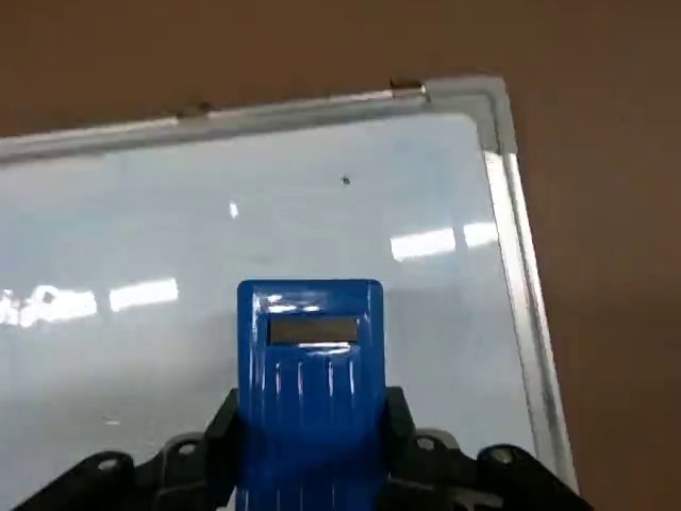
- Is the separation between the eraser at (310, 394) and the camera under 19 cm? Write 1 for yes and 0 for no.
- 1
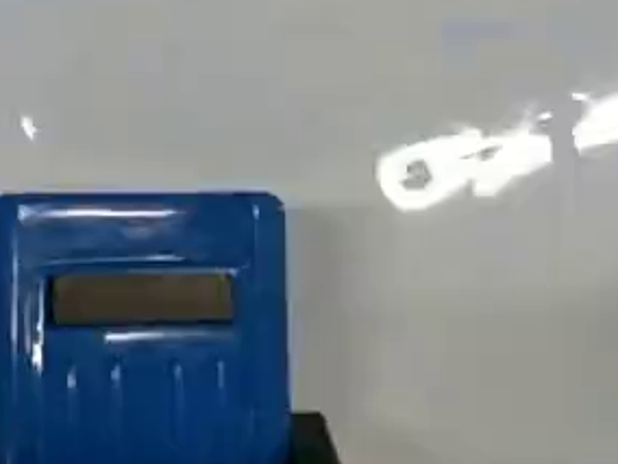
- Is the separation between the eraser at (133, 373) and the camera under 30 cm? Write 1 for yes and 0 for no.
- 1
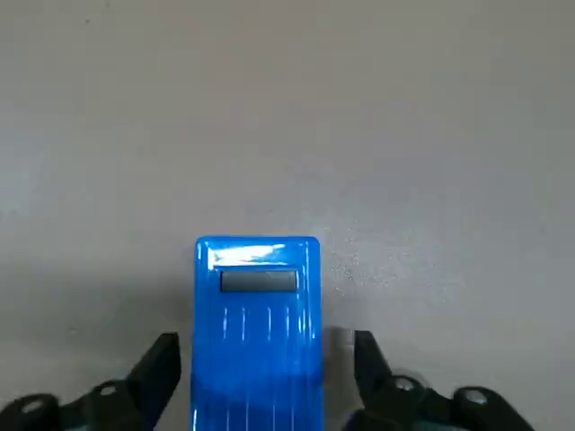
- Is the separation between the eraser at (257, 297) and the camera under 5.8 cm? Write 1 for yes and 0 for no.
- 0
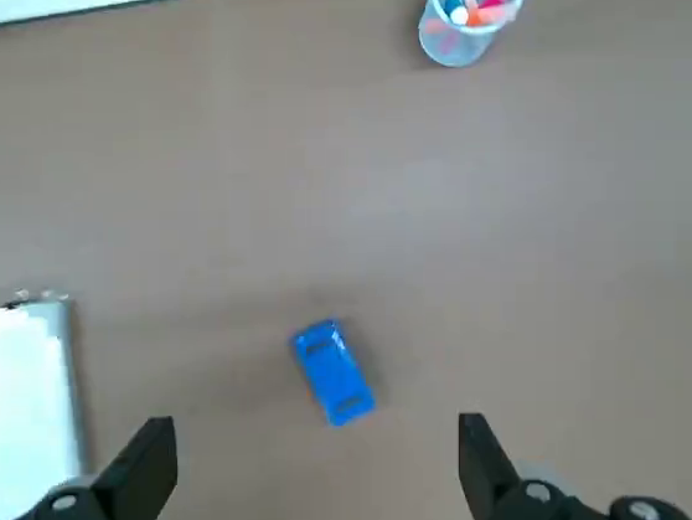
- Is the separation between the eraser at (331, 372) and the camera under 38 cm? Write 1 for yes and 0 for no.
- 0
